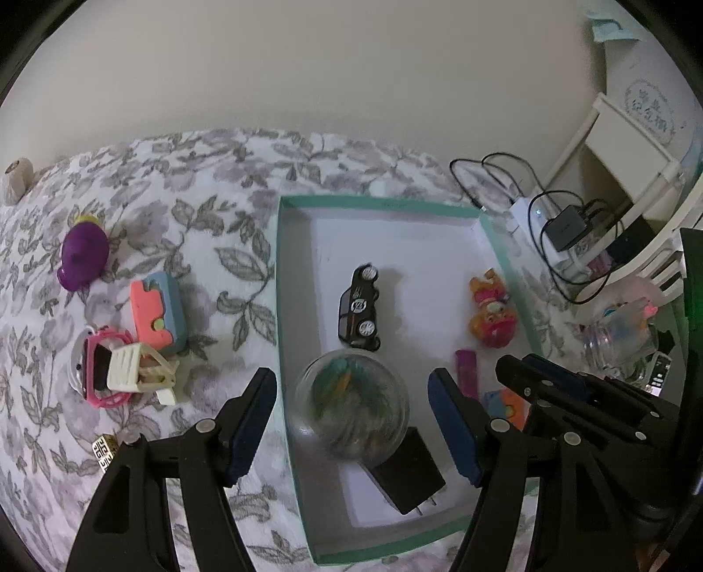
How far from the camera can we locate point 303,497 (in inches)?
5.80

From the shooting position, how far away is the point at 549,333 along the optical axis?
25.7 cm

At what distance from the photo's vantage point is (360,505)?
0.496ft

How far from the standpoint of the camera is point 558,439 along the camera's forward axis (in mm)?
62

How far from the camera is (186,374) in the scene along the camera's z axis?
0.563ft

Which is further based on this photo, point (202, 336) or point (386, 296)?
point (386, 296)

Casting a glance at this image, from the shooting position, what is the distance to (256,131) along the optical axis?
32.2 cm

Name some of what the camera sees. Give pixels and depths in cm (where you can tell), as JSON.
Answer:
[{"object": "clear globe", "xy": [352, 407]}, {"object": "pink watch", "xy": [99, 370]}, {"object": "teal-rimmed white box", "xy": [281, 282]}, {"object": "magenta lighter", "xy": [467, 372], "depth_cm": 20.2}, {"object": "black toy car", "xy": [359, 308], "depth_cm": 18.7}, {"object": "black charger", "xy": [407, 473], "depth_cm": 14.3}]

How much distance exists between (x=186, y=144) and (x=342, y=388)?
0.403 m

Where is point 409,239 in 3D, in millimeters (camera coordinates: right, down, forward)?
(61, -65, 268)

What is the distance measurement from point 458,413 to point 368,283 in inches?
5.08

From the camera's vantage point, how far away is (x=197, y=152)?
0.287 metres

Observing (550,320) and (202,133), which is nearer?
(550,320)

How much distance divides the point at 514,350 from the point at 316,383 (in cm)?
21.7

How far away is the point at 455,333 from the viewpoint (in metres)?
0.228

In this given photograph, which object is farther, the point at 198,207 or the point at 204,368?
the point at 198,207

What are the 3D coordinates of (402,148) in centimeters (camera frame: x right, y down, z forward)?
(8.0, -23.6, 36.3)

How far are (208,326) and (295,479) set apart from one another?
0.430 feet
